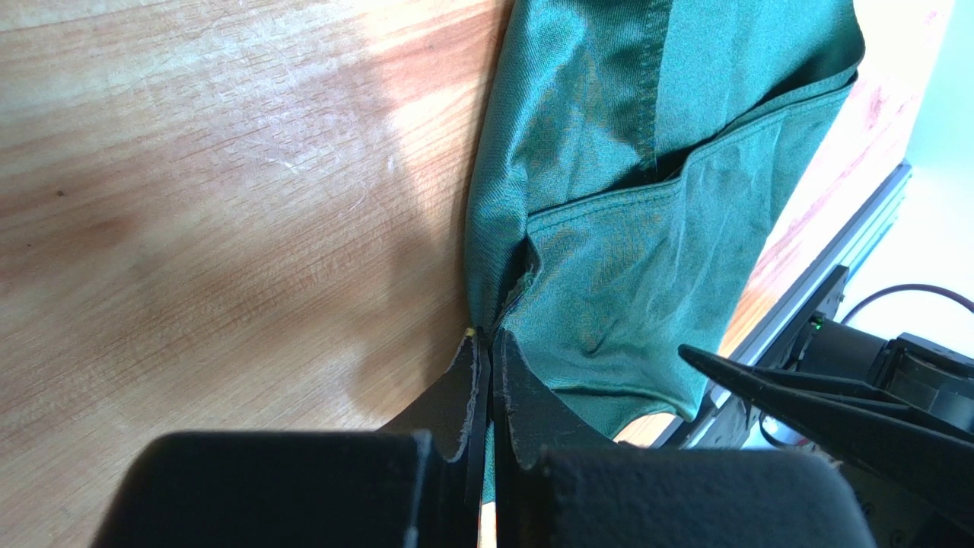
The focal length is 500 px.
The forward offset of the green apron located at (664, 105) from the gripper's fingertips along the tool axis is 9 cm.
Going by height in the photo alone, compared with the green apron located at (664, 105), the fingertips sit lower.
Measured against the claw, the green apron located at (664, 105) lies right.
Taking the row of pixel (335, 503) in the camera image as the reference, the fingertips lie above it.
